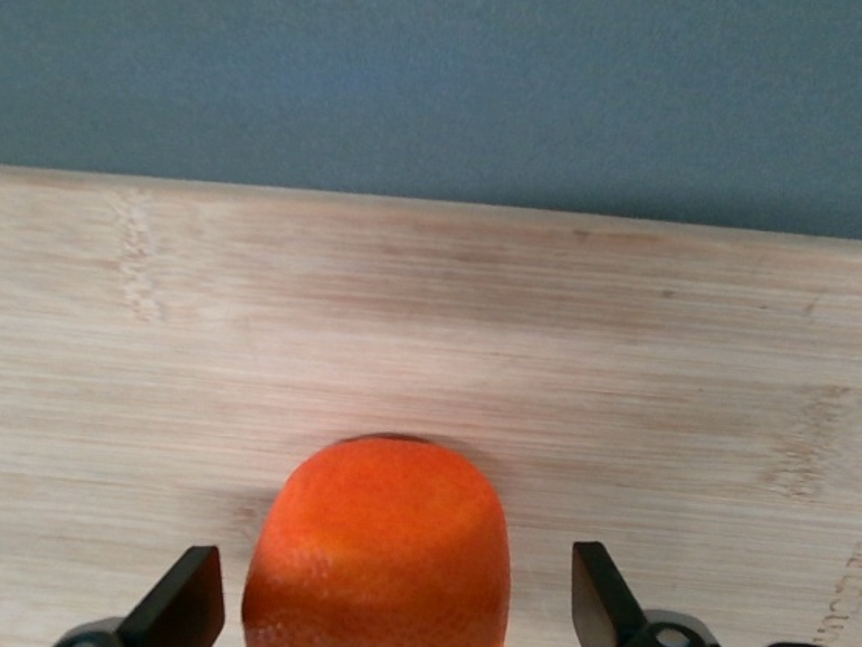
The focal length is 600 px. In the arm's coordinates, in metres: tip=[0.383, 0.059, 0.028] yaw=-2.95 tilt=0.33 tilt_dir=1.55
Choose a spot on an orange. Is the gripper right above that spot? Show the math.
Orange: pixel (375, 596)
Going straight down, the gripper lands at: (399, 582)
Error right in the image ≈ -0.001 m
Error up in the image ≈ 0.023 m (as if seen from straight overhead; perspective puts the point's pixel below the landing spot)
Image right, in the arm's axes = (cos(yaw), sin(yaw)) = (cos(-2.95), sin(-2.95)) = (-0.982, -0.190)
Image up, in the arm's axes = (-sin(yaw), cos(yaw)) = (0.190, -0.982)
Move = error right * image right + error up * image up = -0.001 * (-0.982, -0.190) + 0.023 * (0.190, -0.982) = (0.005, -0.022) m
Goal = tip + move = (0.383, 0.059) + (0.005, -0.022) = (0.388, 0.037) m
Distance to move = sqrt(0.005^2 + (-0.022)^2) = 0.023 m
Lined up (within 0.02 m)? 0.023 >= 0.02, so no
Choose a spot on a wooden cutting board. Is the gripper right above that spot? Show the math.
Wooden cutting board: pixel (699, 399)
Going straight down, the gripper lands at: (399, 582)
Error right in the image ≈ 0.080 m
Error up in the image ≈ 0.047 m
Image right, in the arm's axes = (cos(yaw), sin(yaw)) = (cos(-2.95), sin(-2.95)) = (-0.982, -0.190)
Image up, in the arm's axes = (-sin(yaw), cos(yaw)) = (0.190, -0.982)
Move = error right * image right + error up * image up = 0.080 * (-0.982, -0.190) + 0.047 * (0.190, -0.982) = (-0.070, -0.061) m
Goal = tip + move = (0.383, 0.059) + (-0.070, -0.061) = (0.313, -0.002) m
Distance to move = sqrt((-0.070)^2 + (-0.061)^2) = 0.093 m
Lined up (within 0.02 m)? 0.093 >= 0.02, so no
